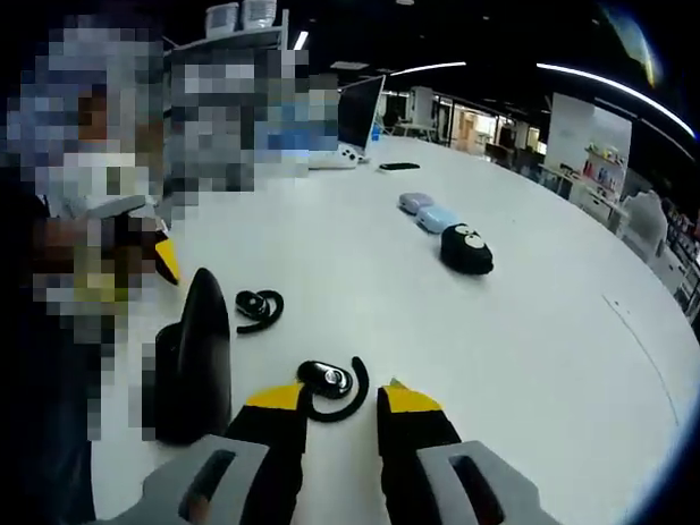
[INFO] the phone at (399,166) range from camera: 54.7 cm
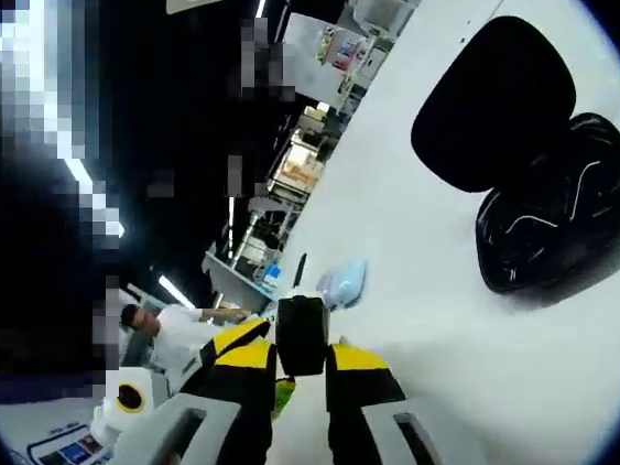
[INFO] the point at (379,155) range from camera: 34.4 cm
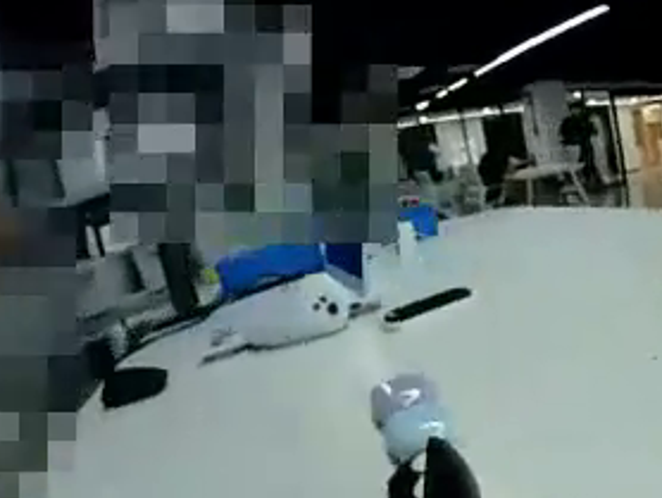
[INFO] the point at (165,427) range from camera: 46.9 cm
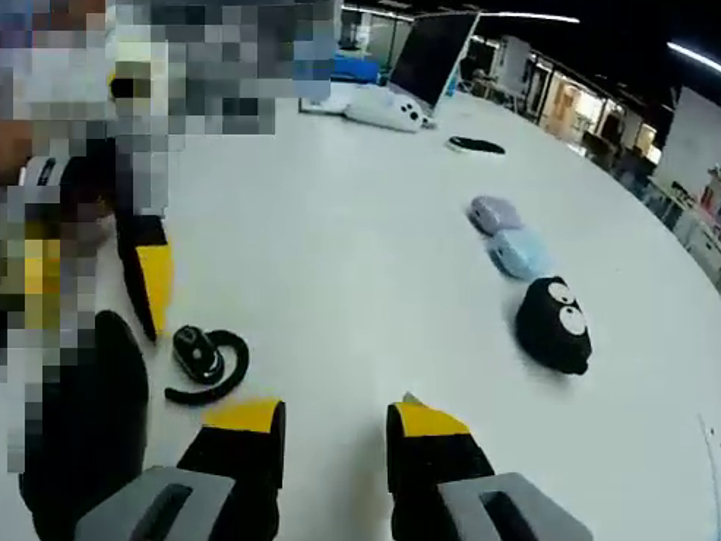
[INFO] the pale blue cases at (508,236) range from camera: 23.8 cm
